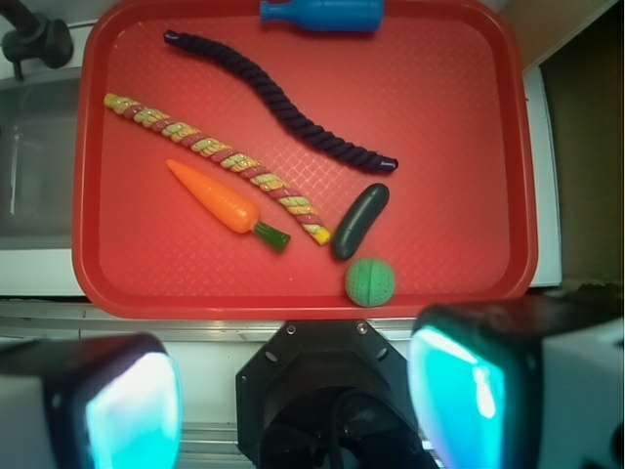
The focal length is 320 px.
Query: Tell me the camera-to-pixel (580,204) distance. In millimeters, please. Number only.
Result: 269
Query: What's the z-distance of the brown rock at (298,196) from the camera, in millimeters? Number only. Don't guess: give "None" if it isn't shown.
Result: None
